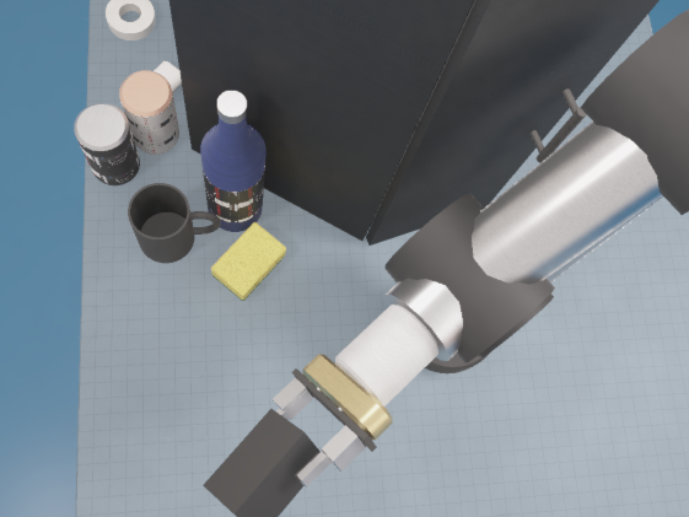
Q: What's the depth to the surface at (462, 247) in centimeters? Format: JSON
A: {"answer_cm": 68.6}
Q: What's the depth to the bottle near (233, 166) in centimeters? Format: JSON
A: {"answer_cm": 88.6}
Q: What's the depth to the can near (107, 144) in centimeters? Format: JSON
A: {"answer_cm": 96.4}
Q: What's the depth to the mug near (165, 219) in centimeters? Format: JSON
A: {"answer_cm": 106.8}
